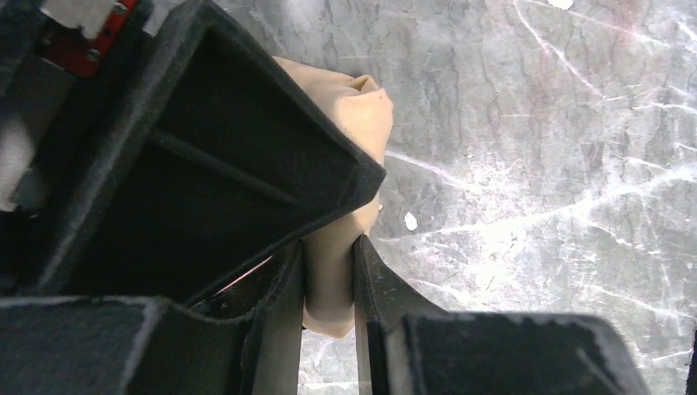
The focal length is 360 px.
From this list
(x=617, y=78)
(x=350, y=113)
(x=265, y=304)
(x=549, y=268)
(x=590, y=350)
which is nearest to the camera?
(x=590, y=350)

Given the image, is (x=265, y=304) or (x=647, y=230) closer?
(x=265, y=304)

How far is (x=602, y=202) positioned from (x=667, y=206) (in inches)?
1.13

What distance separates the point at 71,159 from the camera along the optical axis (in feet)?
0.217

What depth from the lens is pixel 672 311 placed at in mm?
166

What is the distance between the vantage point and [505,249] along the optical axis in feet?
0.529

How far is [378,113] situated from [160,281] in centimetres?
8.4

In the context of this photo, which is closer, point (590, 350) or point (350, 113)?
point (590, 350)

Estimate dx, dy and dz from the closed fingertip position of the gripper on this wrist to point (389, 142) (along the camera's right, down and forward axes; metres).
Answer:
(0.024, -0.042, 0.002)

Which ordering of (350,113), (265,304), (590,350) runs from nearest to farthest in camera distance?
(590,350), (265,304), (350,113)

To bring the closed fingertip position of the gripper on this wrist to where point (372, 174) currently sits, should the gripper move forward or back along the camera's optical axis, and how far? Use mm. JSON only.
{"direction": "back", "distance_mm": 38}

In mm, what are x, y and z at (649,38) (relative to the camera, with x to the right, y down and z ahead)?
(119, -64, 139)

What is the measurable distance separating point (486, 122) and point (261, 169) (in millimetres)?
105

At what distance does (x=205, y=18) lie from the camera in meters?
0.056

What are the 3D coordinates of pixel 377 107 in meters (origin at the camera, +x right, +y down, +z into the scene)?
(0.010, -0.032, 0.123)

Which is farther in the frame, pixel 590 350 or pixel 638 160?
pixel 638 160

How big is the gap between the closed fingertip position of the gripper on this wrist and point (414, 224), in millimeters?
38

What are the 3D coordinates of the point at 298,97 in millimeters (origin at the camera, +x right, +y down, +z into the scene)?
(-11, -22, 77)

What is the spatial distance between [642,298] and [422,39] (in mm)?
156

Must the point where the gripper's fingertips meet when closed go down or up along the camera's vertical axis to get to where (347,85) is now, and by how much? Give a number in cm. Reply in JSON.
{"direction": "up", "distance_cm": 5.9}

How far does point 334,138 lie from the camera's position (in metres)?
0.092

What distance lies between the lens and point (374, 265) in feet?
0.348

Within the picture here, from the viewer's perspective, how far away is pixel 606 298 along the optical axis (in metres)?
0.165

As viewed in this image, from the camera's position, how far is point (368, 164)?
10.9 cm

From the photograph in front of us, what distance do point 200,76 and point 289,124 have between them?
24 mm

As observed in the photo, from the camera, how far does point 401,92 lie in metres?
0.147
